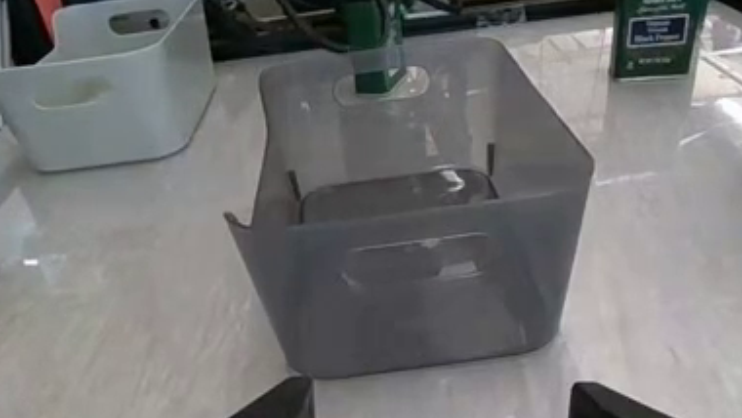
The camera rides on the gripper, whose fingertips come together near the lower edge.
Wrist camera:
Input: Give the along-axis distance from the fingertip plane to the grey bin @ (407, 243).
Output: Roughly 0.132 m.
